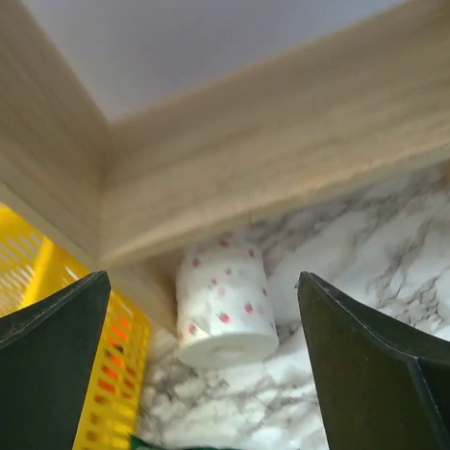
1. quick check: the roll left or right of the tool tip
right
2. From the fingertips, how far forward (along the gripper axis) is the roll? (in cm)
10.1
